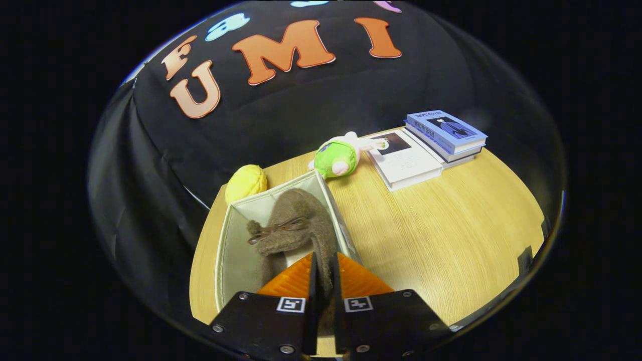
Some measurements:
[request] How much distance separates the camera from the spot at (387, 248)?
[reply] 29.0 cm
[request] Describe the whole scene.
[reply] A gripper with orange fingers is reaching over a wooden table toward a box holding a brown soft item. Other soft toys and some books are on the table too. Behind it hangs a dark cloth with colorful letters on it.
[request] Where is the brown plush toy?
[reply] The brown plush toy is in the pale fabric box on the table.
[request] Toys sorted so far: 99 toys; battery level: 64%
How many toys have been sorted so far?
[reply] So far, 99 toys have been sorted.
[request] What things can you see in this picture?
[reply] I can see a wooden table, a fabric box, a brown plush item, a yellow object, a green and white toy, some books, a black cloth with letters, and a gripper.
